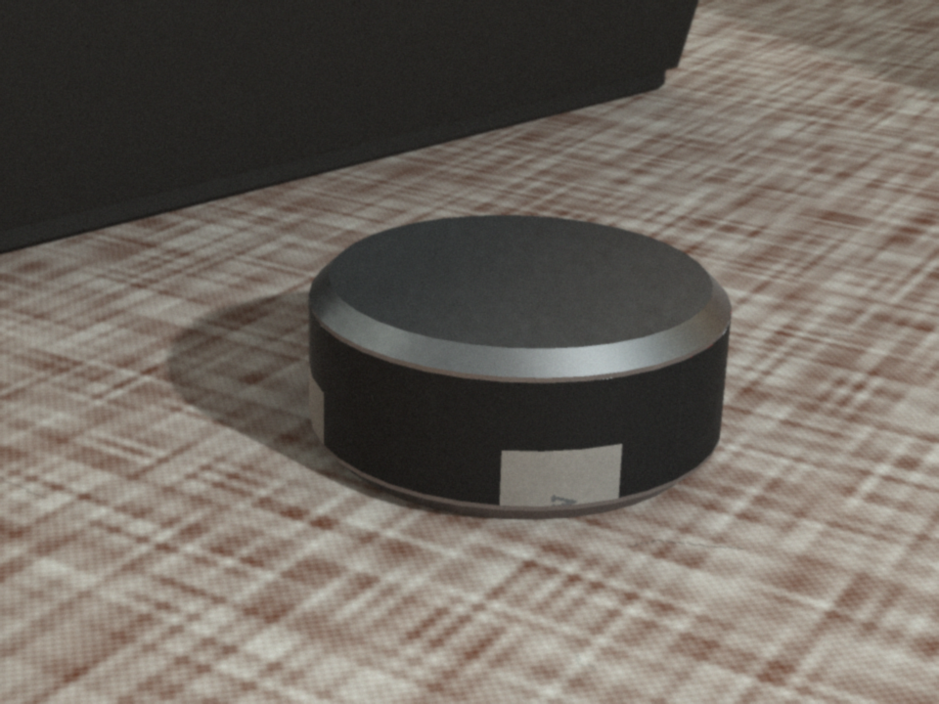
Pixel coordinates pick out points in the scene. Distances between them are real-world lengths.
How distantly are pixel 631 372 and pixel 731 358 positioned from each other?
0.09 metres

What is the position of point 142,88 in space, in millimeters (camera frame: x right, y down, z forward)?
(-86, -69, 461)

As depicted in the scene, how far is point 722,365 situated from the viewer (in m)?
0.34

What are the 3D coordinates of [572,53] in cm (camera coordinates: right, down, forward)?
(3.5, -10.0, 58.8)

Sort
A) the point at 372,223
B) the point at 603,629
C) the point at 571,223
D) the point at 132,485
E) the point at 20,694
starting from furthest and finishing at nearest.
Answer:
1. the point at 372,223
2. the point at 571,223
3. the point at 132,485
4. the point at 603,629
5. the point at 20,694

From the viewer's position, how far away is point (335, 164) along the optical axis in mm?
532

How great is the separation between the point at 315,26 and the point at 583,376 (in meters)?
0.21

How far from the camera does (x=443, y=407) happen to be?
321 mm

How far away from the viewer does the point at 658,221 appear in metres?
0.50

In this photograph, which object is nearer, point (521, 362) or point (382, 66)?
point (521, 362)

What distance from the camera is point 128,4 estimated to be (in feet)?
1.45

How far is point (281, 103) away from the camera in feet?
1.64

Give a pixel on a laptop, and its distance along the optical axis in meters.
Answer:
(284,91), 0.499 meters

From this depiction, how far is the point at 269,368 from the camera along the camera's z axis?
39.5cm

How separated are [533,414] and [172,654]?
0.08m

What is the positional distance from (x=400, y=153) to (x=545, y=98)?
6.5 centimetres

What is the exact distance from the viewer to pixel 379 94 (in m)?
0.53

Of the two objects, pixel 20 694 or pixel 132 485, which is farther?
pixel 132 485
